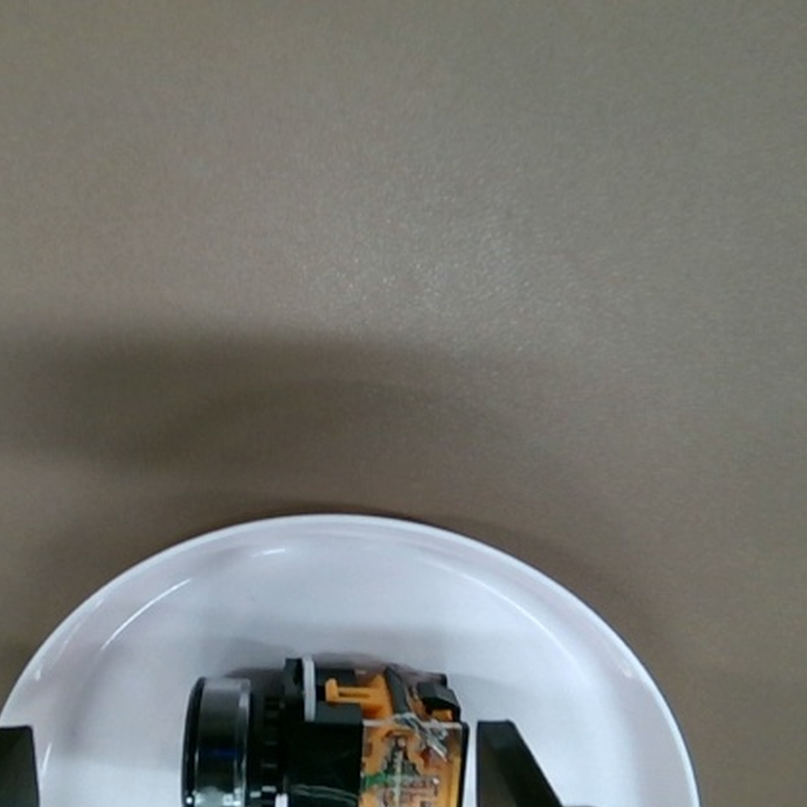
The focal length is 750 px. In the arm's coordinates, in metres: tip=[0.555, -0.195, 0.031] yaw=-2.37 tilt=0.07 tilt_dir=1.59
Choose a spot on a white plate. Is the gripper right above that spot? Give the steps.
White plate: at (251, 596)
Going straight down, the gripper lands at: (265, 686)
Error right in the picture ≈ -0.004 m
Error up in the picture ≈ 0.020 m
Picture right, in the arm's axes = (cos(yaw), sin(yaw)) = (cos(-2.37), sin(-2.37)) = (-0.717, -0.697)
Picture up, in the arm's axes = (-sin(yaw), cos(yaw)) = (0.697, -0.717)
Move = error right · picture right + error up · picture up = -0.004 · (-0.717, -0.697) + 0.020 · (0.697, -0.717) = (0.017, -0.012) m
Target = tip + move = (0.555, -0.195) + (0.017, -0.012) = (0.572, -0.207) m
Length of the move = √(0.017² + (-0.012)²) = 0.021 m
Lined up (within 0.02 m)? 0.021 ≥ 0.02, so no
